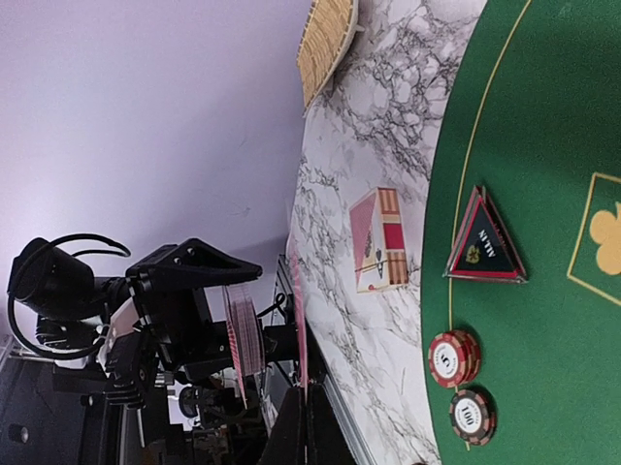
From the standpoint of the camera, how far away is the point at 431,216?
0.252m

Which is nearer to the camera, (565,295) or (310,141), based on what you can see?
(565,295)

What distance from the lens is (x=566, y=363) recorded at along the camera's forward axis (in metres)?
0.129

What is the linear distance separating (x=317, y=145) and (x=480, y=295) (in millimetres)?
370

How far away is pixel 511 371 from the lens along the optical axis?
0.542ft

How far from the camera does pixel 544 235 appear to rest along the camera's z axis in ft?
0.498

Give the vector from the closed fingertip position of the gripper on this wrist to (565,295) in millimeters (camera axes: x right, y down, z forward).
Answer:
(137, -17, 43)

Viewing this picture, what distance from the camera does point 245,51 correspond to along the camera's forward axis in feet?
1.690

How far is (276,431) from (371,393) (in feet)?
1.001

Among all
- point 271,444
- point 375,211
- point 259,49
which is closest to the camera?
point 271,444

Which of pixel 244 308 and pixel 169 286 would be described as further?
pixel 169 286

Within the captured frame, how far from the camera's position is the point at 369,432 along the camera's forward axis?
327 millimetres

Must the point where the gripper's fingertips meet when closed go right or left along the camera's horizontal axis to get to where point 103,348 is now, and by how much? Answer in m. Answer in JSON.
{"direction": "left", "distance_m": 0.134}

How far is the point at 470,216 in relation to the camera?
202 mm

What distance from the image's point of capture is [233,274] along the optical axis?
23.3 cm

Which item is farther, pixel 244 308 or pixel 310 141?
pixel 310 141

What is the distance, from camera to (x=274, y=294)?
0.772m

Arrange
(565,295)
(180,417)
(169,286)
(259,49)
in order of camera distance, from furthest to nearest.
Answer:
(180,417), (259,49), (169,286), (565,295)

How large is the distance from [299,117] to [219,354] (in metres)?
0.462

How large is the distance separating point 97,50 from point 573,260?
66.3 cm

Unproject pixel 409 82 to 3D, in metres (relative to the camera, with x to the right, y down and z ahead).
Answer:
(0.099, -0.135, 0.276)

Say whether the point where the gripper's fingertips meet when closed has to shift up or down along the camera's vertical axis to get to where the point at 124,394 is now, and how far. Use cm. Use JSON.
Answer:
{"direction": "down", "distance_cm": 4.8}

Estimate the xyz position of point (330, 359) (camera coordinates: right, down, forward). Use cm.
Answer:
(3.9, 18.3, 44.6)

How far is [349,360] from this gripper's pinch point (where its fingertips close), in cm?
31.7

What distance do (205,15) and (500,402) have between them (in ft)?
2.065

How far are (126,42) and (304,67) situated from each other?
1.013 ft

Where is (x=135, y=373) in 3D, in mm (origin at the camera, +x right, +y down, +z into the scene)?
(-102, 88, 175)
